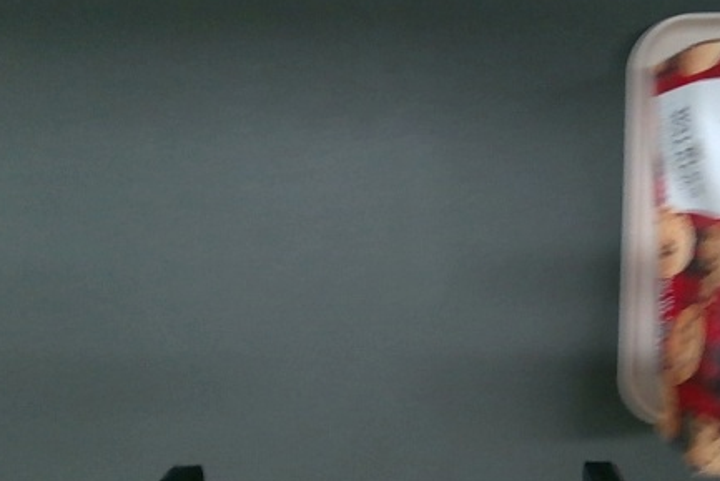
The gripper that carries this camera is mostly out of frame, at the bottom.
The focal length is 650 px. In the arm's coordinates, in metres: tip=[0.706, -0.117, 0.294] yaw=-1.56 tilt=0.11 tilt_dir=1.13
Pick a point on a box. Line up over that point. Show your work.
Box: at (715, 258)
Spot straight below the gripper: (458, 288)
Gap right in the image ≈ 0.145 m
Gap up in the image ≈ 0.029 m
Image right, in the arm's axes = (cos(yaw), sin(yaw)) = (cos(-1.56), sin(-1.56)) = (0.011, -1.000)
Image up, in the arm's axes = (-sin(yaw), cos(yaw)) = (1.000, 0.011)
Move = gap right × image right + gap up × image up = 0.145 × (0.011, -1.000) + 0.029 × (1.000, 0.011) = (0.031, -0.145) m
New position = tip + move = (0.706, -0.117) + (0.031, -0.145) = (0.737, -0.262) m
Distance to move = √(0.031² + (-0.145)²) = 0.148 m
Already lined up (within 0.02 m)? 0.148 ≥ 0.02, so no
